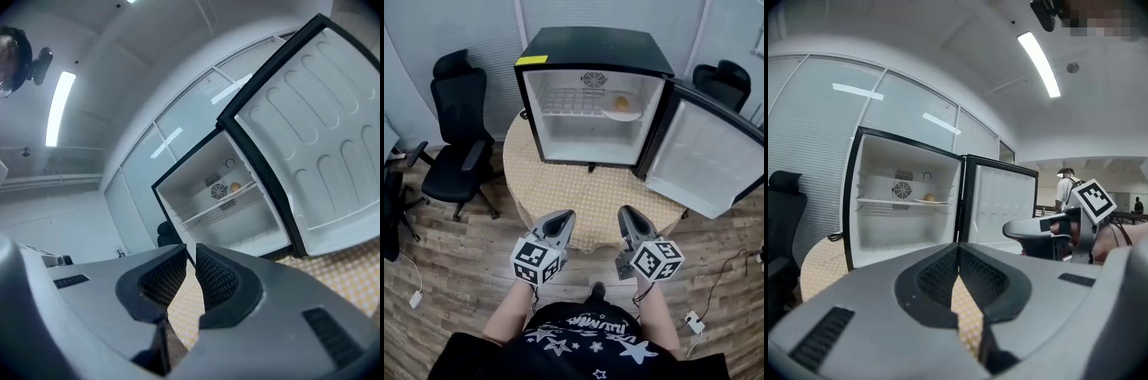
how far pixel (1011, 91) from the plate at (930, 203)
approx 3.18 metres
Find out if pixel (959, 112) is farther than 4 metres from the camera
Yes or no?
no
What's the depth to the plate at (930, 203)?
Its depth is about 0.44 metres.
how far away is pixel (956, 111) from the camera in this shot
About 1.45 metres from the camera.
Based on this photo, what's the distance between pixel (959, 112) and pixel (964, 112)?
0.10 metres
